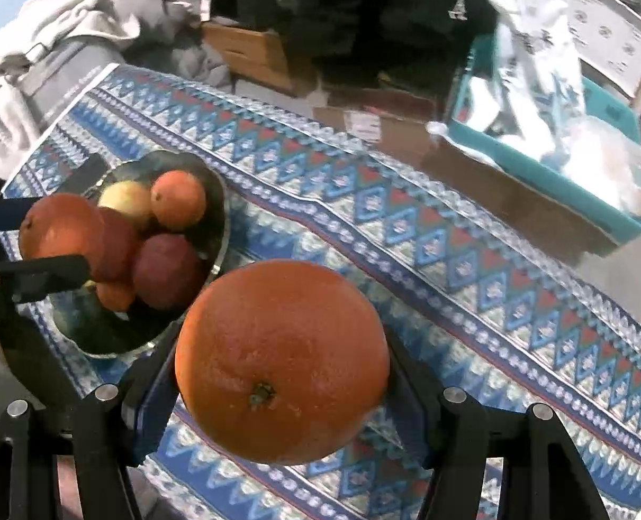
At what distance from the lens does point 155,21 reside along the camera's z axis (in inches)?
22.79

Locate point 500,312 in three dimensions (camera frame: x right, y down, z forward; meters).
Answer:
(0.168, 0.049, 0.267)

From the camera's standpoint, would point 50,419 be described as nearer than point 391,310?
Yes

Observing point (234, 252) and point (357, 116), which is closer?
point (234, 252)

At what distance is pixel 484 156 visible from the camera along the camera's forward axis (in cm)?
37.7

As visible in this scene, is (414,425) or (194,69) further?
(194,69)

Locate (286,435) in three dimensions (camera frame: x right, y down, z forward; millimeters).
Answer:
(-8, 45, 74)

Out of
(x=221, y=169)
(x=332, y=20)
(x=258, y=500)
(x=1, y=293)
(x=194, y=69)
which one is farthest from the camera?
(x=194, y=69)

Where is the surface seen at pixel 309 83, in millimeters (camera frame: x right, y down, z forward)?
(-20, -499, 829)

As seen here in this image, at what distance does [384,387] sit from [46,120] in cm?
72.3

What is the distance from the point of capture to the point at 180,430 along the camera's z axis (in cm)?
23.5

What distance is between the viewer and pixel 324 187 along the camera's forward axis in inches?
11.91

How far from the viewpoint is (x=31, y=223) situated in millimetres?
101

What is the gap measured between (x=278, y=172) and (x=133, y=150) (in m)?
0.239

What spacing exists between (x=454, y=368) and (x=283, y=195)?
236 mm

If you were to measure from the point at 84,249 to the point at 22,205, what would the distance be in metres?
0.054

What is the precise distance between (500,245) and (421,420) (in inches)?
9.91

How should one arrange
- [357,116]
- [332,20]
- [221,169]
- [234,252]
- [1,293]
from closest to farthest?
[1,293]
[234,252]
[221,169]
[332,20]
[357,116]

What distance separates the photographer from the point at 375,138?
654 millimetres

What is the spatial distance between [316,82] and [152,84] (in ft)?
1.803

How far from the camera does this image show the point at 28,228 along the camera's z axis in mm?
101

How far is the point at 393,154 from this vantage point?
670 mm

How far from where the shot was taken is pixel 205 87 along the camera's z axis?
0.394m
